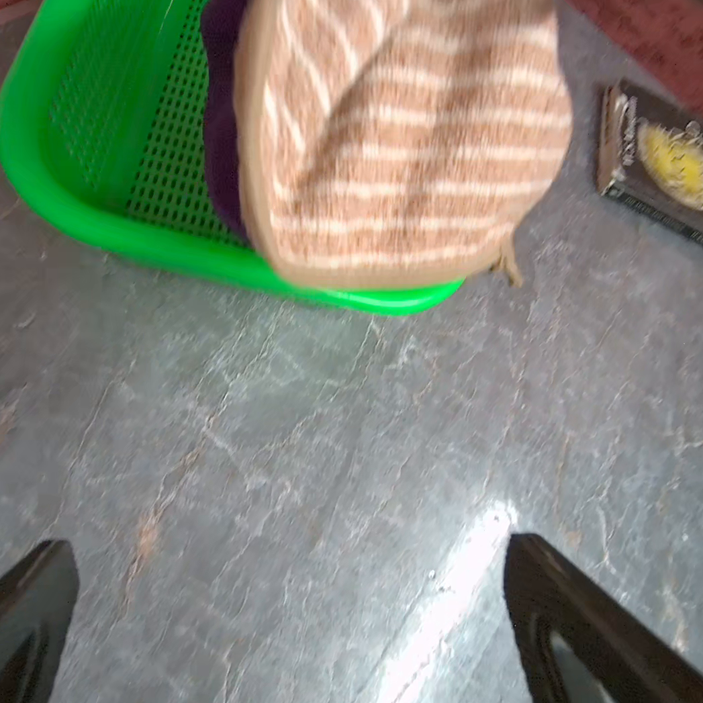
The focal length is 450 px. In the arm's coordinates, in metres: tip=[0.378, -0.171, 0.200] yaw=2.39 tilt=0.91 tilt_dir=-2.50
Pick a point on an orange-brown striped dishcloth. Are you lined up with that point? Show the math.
Orange-brown striped dishcloth: pixel (399, 97)
Going straight down, the gripper lands at: (218, 532)
Offset right in the image ≈ 0.042 m
Offset up in the image ≈ 0.138 m
Image right, in the arm's axes = (cos(yaw), sin(yaw)) = (cos(2.39), sin(2.39)) = (-0.731, 0.683)
Image up, in the arm's axes = (-sin(yaw), cos(yaw)) = (-0.683, -0.731)
Move = offset right * image right + offset up * image up = 0.042 * (-0.731, 0.683) + 0.138 * (-0.683, -0.731) = (-0.125, -0.072) m
Goal = tip + move = (0.378, -0.171) + (-0.125, -0.072) = (0.253, -0.243) m
Distance to move = sqrt((-0.125)^2 + (-0.072)^2) = 0.144 m
Lined up (within 0.02 m)? 0.144 >= 0.02, so no
